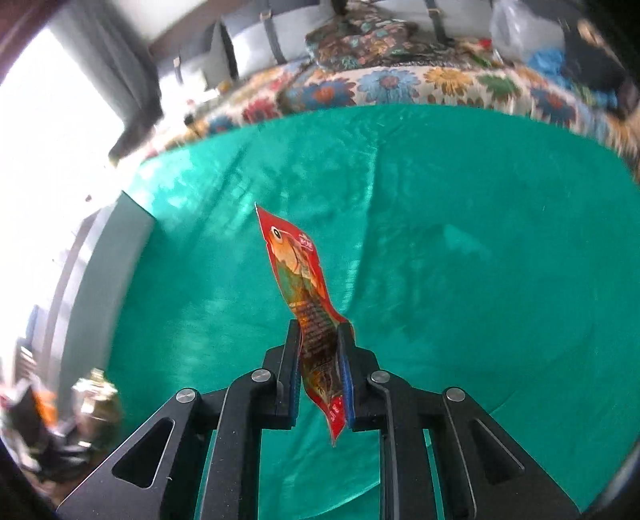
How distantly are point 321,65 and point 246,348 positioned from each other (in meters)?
0.797

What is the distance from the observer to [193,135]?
2.504 feet

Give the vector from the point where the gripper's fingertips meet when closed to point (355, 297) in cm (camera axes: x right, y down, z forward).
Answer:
(2.8, -1.2, 5.6)

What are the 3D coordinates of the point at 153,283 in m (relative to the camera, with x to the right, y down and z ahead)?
(-0.222, 0.025, 0.283)

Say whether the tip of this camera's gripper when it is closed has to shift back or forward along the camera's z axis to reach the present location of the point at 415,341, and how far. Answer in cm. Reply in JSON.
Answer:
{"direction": "forward", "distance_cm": 2.6}

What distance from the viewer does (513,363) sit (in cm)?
12.0

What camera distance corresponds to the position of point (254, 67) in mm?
833

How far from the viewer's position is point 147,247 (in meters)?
0.332

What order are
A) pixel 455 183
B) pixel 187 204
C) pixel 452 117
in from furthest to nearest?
pixel 187 204, pixel 452 117, pixel 455 183

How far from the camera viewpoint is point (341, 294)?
19.0 centimetres

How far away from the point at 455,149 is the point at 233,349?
11.87 inches

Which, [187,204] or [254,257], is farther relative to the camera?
[187,204]

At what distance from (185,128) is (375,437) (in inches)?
43.70

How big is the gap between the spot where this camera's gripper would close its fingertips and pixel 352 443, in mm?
88

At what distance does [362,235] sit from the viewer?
0.684 ft

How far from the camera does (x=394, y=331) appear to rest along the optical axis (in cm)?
16.3

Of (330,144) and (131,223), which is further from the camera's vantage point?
(131,223)

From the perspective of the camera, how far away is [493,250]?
0.160 metres

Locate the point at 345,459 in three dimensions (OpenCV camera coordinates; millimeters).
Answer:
(20, 134, 131)

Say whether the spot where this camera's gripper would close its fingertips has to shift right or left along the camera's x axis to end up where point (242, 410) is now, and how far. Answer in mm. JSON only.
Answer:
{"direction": "left", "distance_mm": 22}

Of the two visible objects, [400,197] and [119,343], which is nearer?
[400,197]

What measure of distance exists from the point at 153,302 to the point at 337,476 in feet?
0.936

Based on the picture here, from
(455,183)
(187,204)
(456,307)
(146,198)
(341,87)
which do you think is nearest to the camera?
(456,307)

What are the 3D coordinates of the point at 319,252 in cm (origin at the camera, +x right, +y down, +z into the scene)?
(0.2, -1.1, 21.5)

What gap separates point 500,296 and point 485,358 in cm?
4.7

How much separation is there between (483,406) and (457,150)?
0.244 meters

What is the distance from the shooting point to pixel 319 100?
555 millimetres
